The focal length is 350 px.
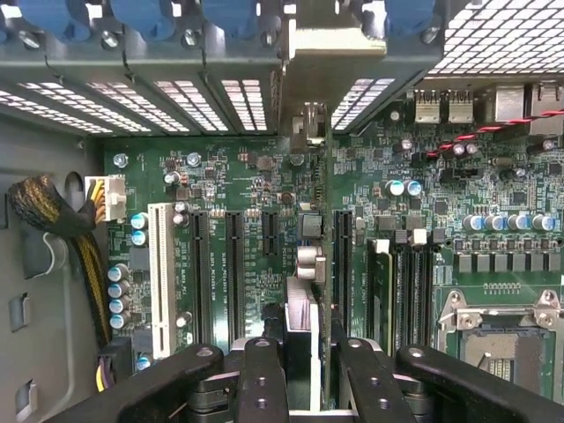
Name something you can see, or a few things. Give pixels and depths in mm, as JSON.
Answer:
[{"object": "gpu", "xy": [318, 264], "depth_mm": 127}, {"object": "motherboard", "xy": [237, 176], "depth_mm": 198}]

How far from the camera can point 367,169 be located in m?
0.198

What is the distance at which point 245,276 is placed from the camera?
201 mm

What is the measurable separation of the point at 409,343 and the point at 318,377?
0.108 metres

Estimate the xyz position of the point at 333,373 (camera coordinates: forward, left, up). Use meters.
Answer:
(0.113, -0.017, -0.051)

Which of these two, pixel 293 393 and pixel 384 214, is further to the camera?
pixel 384 214

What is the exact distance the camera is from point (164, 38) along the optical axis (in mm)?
85

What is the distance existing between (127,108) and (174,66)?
0.053m

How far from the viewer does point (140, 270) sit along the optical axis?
0.653 ft

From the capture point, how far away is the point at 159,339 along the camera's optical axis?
19.0 cm

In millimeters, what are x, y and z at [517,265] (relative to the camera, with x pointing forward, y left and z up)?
(195, -135, -28)

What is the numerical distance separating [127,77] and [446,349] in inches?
8.38

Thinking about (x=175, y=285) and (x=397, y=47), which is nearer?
(x=397, y=47)

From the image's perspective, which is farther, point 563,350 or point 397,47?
point 563,350

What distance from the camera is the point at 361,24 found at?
0.279 feet

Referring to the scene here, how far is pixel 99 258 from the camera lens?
0.186 metres

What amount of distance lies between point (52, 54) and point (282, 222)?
134 millimetres

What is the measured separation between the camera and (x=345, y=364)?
96 millimetres
